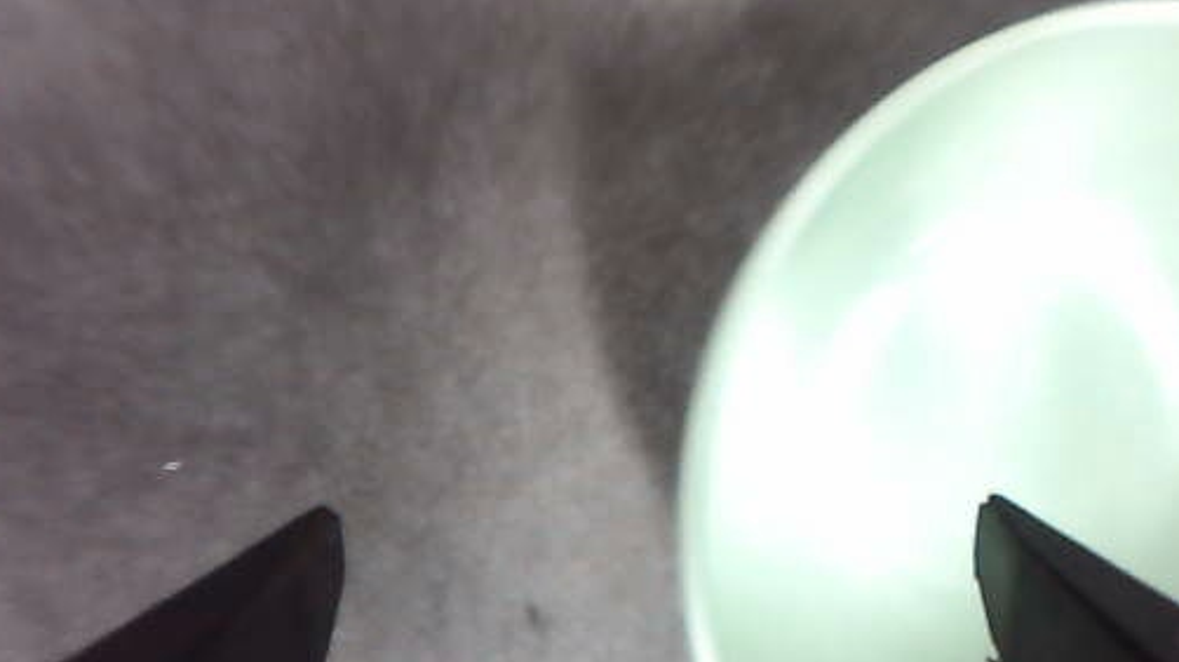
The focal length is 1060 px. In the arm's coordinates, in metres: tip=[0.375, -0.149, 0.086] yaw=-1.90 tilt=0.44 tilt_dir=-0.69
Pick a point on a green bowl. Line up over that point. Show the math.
Green bowl: pixel (1081, 285)
Where the gripper would land: (610, 464)
Gap right in the image ≈ 0.081 m
Gap up in the image ≈ 0.031 m
Image right, in the arm's axes = (cos(yaw), sin(yaw)) = (cos(-1.90), sin(-1.90)) = (-0.323, -0.946)
Image up, in the arm's axes = (-sin(yaw), cos(yaw)) = (0.946, -0.323)
Move = gap right × image right + gap up × image up = 0.081 × (-0.323, -0.946) + 0.031 × (0.946, -0.323) = (0.003, -0.087) m
New position = tip + move = (0.375, -0.149) + (0.003, -0.087) = (0.378, -0.236) m
Length of the move = √(0.003² + (-0.087)²) = 0.087 m
Lined up before moving (within 0.02 m)? 0.087 ≥ 0.02, so no
